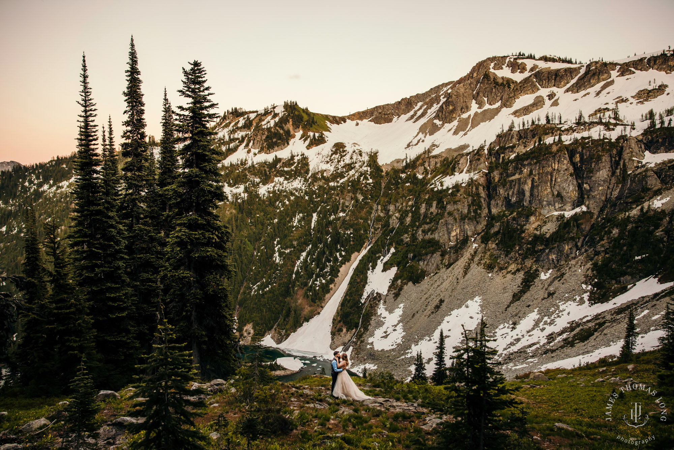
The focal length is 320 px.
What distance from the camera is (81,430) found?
29.3 feet

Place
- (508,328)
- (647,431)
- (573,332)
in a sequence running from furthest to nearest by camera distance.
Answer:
(508,328), (573,332), (647,431)

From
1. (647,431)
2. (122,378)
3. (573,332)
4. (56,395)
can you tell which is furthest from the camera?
(573,332)

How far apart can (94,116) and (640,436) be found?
37.8 metres

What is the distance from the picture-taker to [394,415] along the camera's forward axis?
14.0 meters

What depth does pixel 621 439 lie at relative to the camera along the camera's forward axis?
1129 centimetres

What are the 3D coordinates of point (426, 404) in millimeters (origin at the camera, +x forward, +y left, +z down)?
(9242, -2623, 5241)

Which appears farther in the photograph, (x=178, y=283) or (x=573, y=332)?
(x=573, y=332)

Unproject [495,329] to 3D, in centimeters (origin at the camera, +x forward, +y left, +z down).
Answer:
(7331, -3681, 2424)

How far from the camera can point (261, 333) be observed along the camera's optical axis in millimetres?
14570

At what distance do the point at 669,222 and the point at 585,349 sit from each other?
41147 mm

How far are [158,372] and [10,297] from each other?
1509 cm

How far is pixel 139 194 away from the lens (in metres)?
28.0

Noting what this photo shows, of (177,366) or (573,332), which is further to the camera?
(573,332)

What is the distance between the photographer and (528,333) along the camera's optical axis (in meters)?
67.0

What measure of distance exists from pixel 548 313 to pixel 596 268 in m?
16.7

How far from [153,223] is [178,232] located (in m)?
10.7

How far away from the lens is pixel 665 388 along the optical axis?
54.7 feet

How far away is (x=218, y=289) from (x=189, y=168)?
8.15m

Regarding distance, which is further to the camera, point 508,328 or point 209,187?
point 508,328

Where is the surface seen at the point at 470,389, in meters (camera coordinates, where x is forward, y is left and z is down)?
(8.55, -3.62, 4.43)

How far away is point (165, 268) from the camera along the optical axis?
65.5ft

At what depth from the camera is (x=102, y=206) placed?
24234 mm
